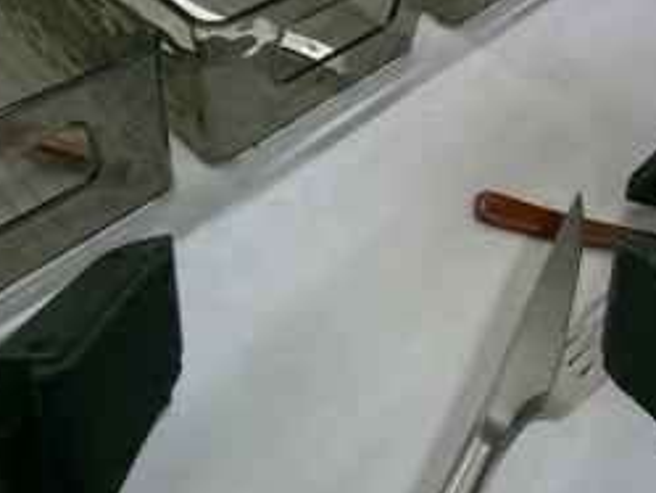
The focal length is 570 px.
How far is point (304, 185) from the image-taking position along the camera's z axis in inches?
10.42

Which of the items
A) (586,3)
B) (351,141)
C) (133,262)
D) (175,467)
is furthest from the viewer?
(586,3)

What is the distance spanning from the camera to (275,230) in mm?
249

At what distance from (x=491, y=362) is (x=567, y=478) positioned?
4.8cm

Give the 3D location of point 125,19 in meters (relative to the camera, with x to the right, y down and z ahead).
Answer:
(-0.074, -0.083, 0.208)

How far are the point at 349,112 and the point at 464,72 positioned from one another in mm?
81

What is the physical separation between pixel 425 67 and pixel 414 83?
1.7 centimetres

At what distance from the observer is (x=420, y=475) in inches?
7.80

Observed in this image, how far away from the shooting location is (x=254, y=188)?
0.855ft

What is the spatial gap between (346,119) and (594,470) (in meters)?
0.191

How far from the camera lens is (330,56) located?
27.0cm

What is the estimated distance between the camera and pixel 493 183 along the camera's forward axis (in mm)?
280

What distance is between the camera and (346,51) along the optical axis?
0.277 meters

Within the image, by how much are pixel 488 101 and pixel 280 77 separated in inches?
4.95

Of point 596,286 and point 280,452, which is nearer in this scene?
point 280,452

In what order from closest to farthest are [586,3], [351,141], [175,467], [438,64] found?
[175,467], [351,141], [438,64], [586,3]

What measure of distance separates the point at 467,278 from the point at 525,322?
3.5 cm

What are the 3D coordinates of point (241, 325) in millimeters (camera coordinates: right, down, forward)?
(-33, 30, 223)

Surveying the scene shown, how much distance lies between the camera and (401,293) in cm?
23.9

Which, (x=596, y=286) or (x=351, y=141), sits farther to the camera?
(x=351, y=141)

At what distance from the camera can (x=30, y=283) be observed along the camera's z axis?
222 millimetres

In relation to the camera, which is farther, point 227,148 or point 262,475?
point 227,148

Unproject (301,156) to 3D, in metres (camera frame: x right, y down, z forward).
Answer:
(-0.012, -0.043, 0.275)
